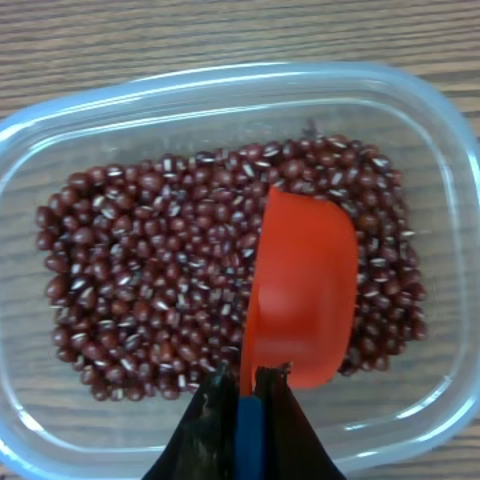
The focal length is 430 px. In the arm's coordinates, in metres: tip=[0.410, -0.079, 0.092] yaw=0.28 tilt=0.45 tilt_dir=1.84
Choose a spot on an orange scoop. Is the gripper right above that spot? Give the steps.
Orange scoop: at (304, 282)
Spot straight below the gripper: (256, 370)
Offset right in the image ≈ 0.012 m
Offset up in the image ≈ 0.024 m
Image right, in the arm's axes = (cos(yaw), sin(yaw)) = (cos(0.28), sin(0.28)) = (0.961, 0.276)
Image up, in the arm's axes = (-sin(yaw), cos(yaw)) = (-0.276, 0.961)
Move = offset right × image right + offset up × image up = 0.012 × (0.961, 0.276) + 0.024 × (-0.276, 0.961) = (0.005, 0.026) m
Goal = tip + move = (0.410, -0.079) + (0.005, 0.026) = (0.415, -0.053) m
Distance to move = √(0.005² + 0.026²) = 0.026 m
Lined up (within 0.02 m)? 0.026 ≥ 0.02, so no
